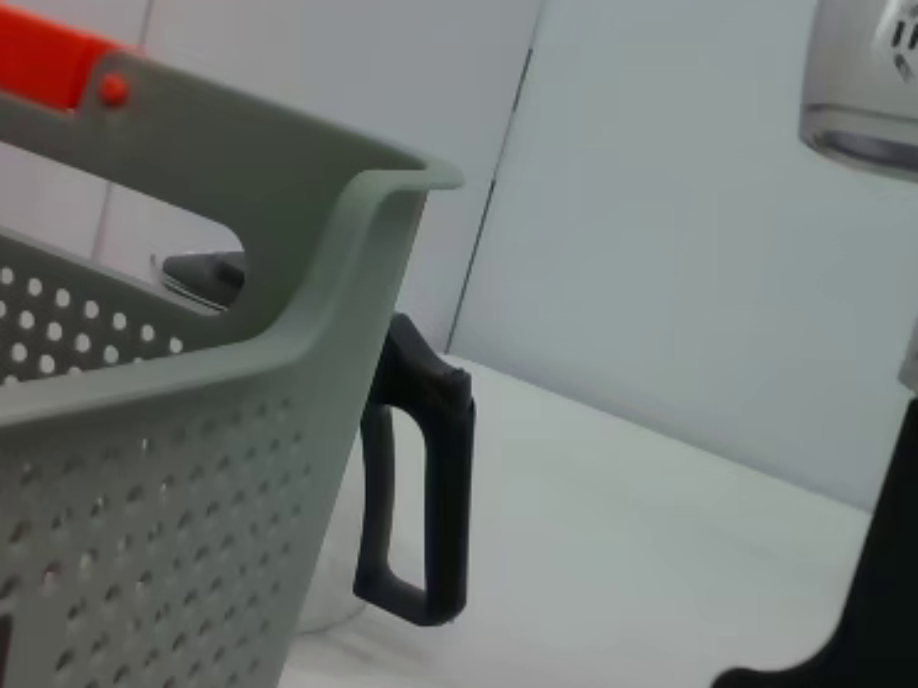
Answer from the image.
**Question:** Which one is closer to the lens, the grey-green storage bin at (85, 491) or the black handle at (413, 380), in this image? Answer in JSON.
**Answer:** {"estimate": "grey-green storage bin"}

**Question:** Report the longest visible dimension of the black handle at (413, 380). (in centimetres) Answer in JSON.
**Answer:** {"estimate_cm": 10}

